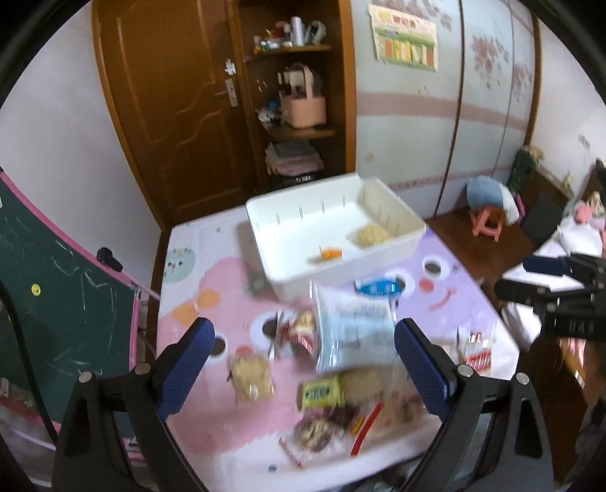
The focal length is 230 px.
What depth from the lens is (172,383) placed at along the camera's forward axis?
67 mm

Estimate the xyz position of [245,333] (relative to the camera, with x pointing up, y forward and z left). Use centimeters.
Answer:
(-13.6, 38.9, 10.0)

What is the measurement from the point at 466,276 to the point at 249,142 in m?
1.47

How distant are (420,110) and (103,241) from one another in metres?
1.73

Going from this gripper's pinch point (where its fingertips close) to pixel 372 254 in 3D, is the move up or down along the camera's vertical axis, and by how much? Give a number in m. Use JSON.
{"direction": "up", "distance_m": 0.038}

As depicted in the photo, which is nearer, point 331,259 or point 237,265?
point 331,259

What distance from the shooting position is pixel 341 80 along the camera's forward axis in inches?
29.41

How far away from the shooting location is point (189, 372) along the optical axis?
0.08m

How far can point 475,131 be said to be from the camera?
3.523 feet

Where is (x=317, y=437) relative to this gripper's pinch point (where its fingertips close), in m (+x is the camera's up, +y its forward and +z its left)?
(-0.201, 0.105, -0.021)

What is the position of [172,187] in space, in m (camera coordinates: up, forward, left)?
(0.496, 1.438, 0.923)

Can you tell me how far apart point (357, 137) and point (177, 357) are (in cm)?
110.2

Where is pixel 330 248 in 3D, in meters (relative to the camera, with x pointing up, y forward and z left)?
(0.018, 0.509, -0.064)

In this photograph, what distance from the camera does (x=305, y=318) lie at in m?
0.33

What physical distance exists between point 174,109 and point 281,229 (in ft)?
4.07

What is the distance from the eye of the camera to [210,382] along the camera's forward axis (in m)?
0.33

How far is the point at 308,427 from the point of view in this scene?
25.2cm

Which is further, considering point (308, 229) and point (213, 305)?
point (308, 229)

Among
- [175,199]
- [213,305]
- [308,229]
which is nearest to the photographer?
[213,305]

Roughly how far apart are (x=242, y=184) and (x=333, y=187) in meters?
1.23

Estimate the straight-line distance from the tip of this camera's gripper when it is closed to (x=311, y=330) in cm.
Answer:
20.8

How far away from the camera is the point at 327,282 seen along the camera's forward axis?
0.41 metres

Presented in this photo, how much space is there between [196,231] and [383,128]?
94.3cm

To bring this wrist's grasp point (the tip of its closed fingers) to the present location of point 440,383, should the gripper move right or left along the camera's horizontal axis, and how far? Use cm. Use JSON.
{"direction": "right", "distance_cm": 5.0}

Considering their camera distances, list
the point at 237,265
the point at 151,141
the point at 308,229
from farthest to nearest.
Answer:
1. the point at 151,141
2. the point at 308,229
3. the point at 237,265

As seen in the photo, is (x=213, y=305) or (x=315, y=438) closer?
(x=315, y=438)

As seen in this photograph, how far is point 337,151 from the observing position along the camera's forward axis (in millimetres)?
1048
